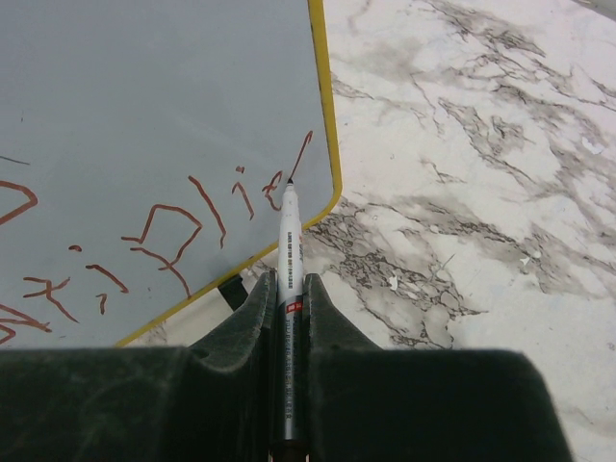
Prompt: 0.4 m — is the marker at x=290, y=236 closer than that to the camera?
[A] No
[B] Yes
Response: [B]

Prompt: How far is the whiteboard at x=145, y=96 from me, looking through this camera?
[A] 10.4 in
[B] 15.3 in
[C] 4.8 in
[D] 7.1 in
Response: [C]

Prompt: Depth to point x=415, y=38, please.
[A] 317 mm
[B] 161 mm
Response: [A]

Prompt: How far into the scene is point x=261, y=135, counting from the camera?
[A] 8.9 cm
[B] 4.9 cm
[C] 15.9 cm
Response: [C]

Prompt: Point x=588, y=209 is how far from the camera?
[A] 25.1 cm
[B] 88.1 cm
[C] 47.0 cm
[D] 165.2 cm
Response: [A]

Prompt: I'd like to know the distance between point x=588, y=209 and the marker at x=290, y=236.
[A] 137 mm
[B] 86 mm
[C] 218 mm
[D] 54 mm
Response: [C]

